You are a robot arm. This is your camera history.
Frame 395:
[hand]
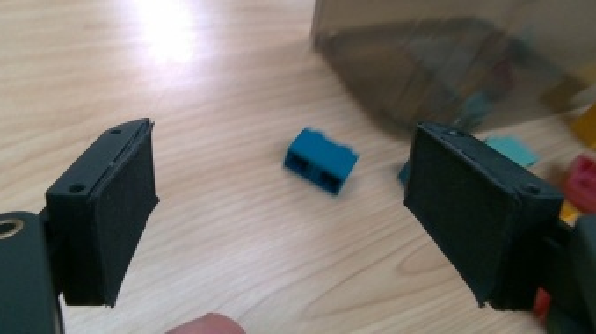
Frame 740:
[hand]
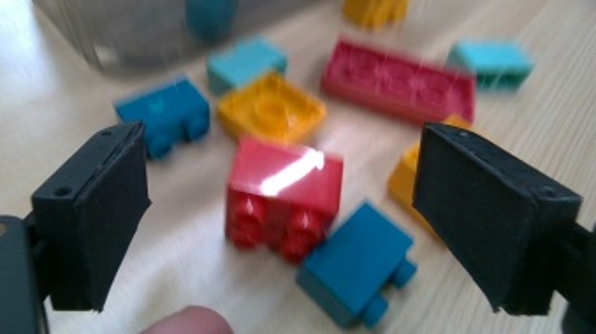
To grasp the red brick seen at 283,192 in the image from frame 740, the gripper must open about 1.3 in.
